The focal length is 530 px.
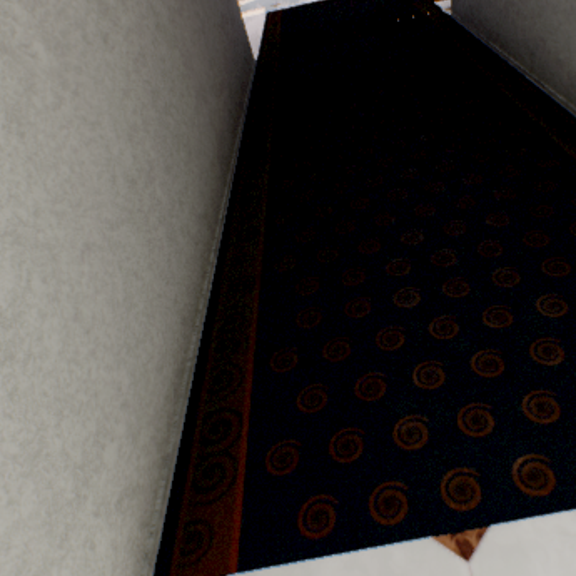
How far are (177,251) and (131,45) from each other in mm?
899

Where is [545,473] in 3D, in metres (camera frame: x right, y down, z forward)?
(0.76, 0.54, 1.55)

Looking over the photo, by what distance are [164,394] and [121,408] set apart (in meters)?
0.32

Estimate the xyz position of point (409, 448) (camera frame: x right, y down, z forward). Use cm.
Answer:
(40, 51, 175)

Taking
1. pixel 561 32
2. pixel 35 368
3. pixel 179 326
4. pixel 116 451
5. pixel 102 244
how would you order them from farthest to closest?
pixel 561 32, pixel 179 326, pixel 102 244, pixel 116 451, pixel 35 368

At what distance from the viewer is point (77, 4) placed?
1.86 meters

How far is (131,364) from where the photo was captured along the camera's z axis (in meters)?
1.80

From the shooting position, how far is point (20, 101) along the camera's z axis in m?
1.45

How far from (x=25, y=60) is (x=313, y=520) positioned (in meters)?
1.54

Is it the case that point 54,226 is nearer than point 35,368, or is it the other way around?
point 35,368

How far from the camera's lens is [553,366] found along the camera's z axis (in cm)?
182

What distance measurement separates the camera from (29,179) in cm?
143

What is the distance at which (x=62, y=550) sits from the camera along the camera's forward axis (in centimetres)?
133

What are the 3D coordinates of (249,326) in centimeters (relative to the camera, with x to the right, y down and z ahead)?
(-15, 16, 243)

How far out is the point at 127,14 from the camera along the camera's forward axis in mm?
2314

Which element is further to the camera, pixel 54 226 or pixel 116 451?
pixel 116 451

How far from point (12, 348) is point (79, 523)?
46cm

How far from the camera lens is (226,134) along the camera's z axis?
3764 mm

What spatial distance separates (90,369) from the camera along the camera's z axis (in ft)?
5.14

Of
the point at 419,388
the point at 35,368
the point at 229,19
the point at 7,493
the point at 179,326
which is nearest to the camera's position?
the point at 7,493

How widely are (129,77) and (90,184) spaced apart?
0.71m

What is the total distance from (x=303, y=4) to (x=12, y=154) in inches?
318

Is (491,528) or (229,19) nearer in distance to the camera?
(491,528)
